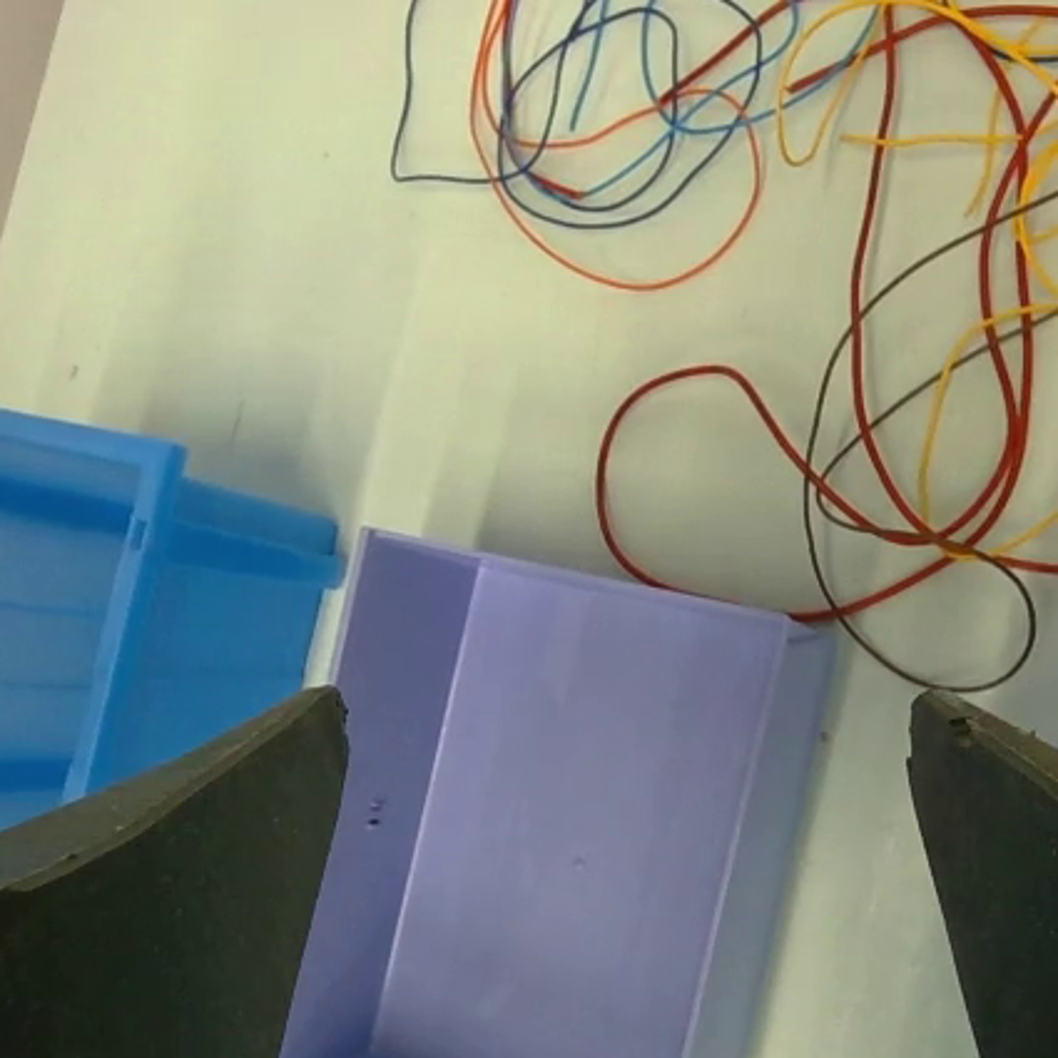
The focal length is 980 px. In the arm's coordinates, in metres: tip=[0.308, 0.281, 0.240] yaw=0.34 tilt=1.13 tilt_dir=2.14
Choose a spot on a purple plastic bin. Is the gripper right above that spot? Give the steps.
Purple plastic bin: at (529, 997)
Spot straight below the gripper: (902, 754)
Error right in the picture ≈ -0.153 m
Error up in the picture ≈ -0.093 m
Picture right, in the arm's axes = (cos(yaw), sin(yaw)) = (cos(0.34), sin(0.34)) = (0.943, 0.333)
Picture up, in the arm's axes = (-sin(yaw), cos(yaw)) = (-0.333, 0.943)
Move = error right * picture right + error up * picture up = -0.153 * (0.943, 0.333) + (-0.093) * (-0.333, 0.943) = (-0.113, -0.139) m
New position = tip + move = (0.308, 0.281) + (-0.113, -0.139) = (0.195, 0.142) m
Distance to move = sqrt((-0.113)^2 + (-0.139)^2) = 0.179 m
Lined up (within 0.02 m)? 0.179 >= 0.02, so no
